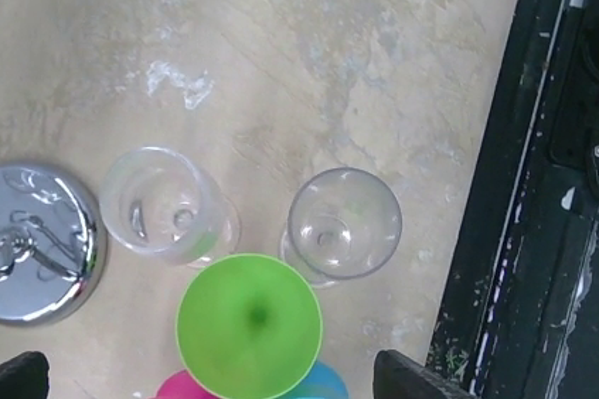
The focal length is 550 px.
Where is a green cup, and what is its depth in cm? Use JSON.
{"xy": [249, 323], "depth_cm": 34.9}
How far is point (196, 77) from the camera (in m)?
0.481
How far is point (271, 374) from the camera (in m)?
0.325
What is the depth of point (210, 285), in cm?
32.6
